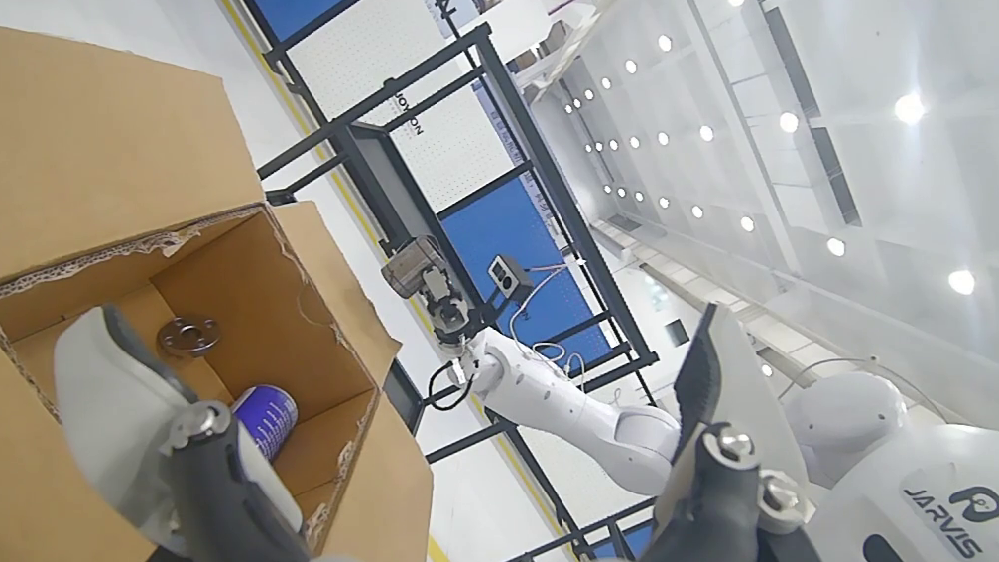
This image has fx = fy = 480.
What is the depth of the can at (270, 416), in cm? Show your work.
Actual span ≈ 6.4 cm
Edge pixels: (250, 388), (287, 439)
Span in the image = √((287 - 250)² + (439 - 388)²) = 63 px
Distance = focal length · actual span / span in the image = 480 · 6.4 / 63 = 48.8 cm
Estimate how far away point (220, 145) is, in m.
0.403
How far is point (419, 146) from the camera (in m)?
3.043
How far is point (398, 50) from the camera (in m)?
2.811
